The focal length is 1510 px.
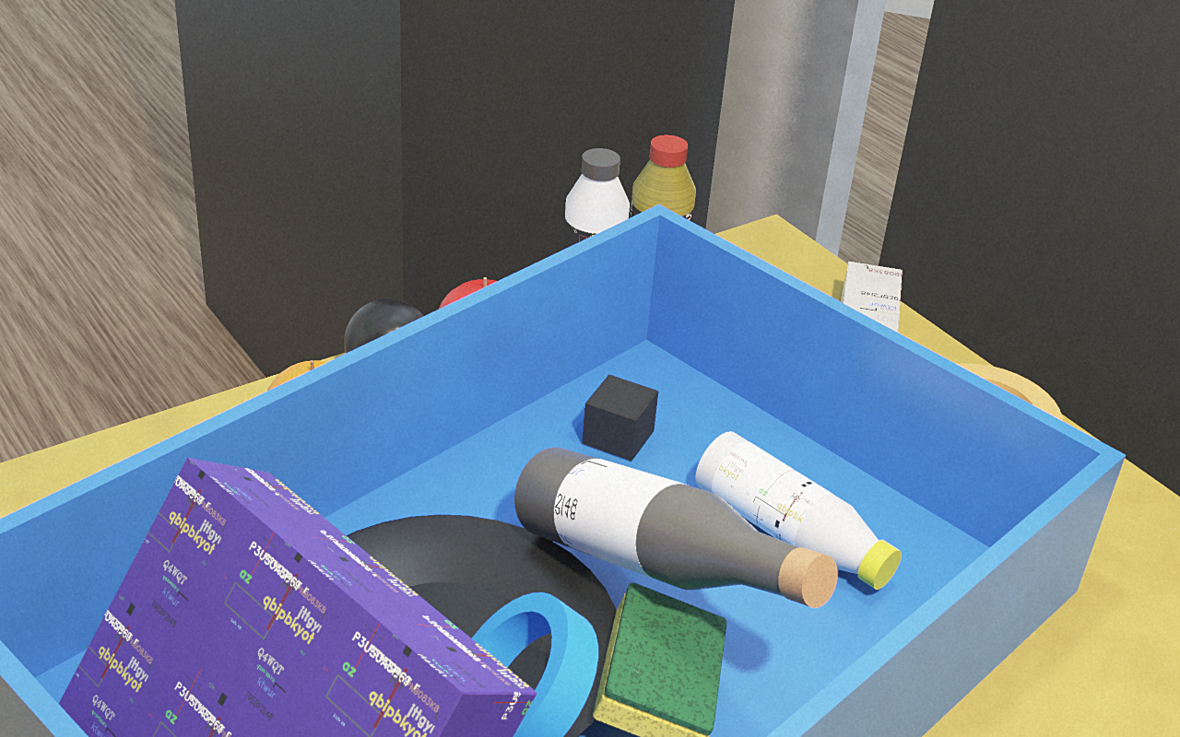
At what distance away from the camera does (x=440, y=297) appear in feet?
6.753

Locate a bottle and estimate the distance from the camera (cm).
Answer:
(794, 508), 100.6 cm

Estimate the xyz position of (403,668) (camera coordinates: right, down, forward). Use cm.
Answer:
(-8.8, 14.1, 70.9)

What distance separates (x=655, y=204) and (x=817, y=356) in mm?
211

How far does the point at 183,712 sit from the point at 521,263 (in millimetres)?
1381

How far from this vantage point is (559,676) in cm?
80.5

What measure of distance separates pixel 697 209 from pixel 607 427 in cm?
122.1

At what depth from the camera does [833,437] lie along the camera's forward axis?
3.653 ft

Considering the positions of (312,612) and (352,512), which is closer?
(312,612)

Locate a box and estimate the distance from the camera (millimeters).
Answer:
(277, 632), 753 millimeters

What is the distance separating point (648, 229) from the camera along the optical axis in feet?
3.777

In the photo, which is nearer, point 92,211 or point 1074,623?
point 1074,623

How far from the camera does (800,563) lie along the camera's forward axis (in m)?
0.824

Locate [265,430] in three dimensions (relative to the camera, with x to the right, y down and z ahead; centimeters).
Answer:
(-20.3, 3.9, 94.5)

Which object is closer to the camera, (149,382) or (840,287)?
(840,287)

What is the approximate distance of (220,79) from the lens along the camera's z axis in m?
2.354

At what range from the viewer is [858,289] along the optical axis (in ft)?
4.060

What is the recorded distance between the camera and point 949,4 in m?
1.378

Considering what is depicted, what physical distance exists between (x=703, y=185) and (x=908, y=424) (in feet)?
4.043
